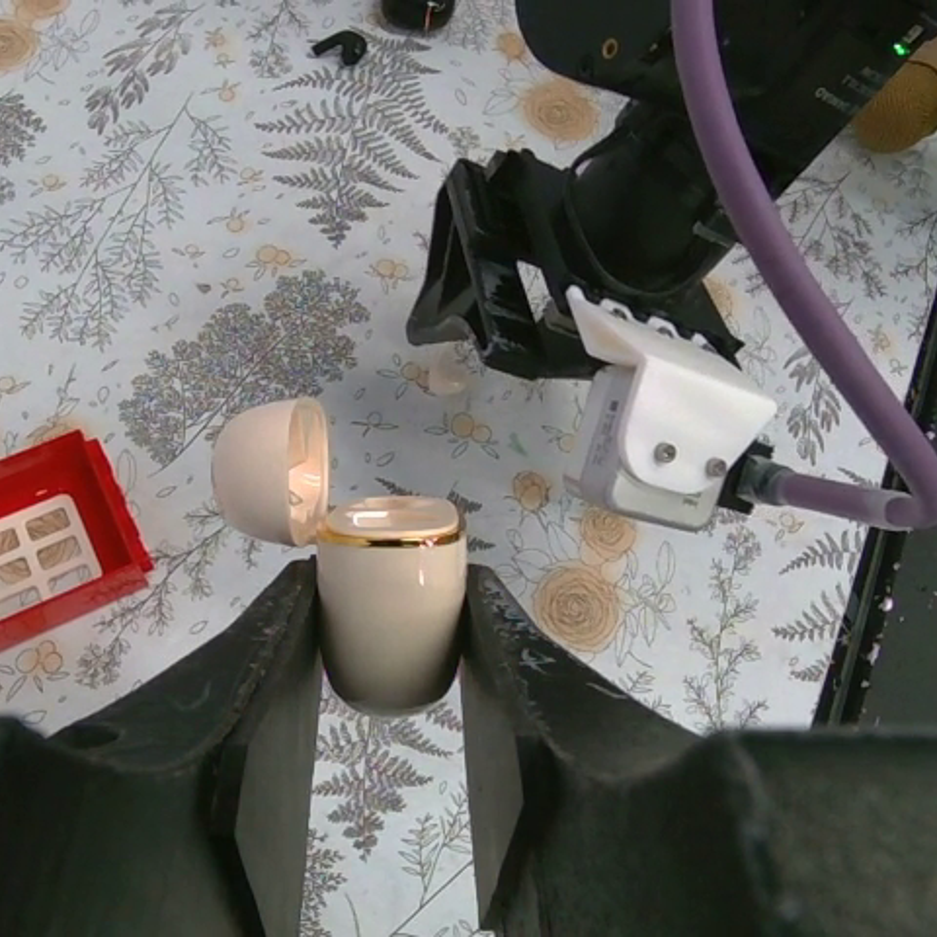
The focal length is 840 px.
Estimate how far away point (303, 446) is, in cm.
12.7
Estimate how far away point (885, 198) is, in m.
0.488
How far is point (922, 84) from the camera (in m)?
0.464
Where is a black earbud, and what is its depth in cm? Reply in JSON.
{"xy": [344, 40], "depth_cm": 47.5}
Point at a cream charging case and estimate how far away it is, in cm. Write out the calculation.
Position in the image: (389, 541)
Endpoints: (270, 404), (450, 683)
Span in the image = √((450 - 270)² + (683 - 404)²) = 332 px
Physical span ≈ 4.9 cm
Depth = focal length × physical span / span in the image = 840 × 4.9 / 332 = 12.4 cm
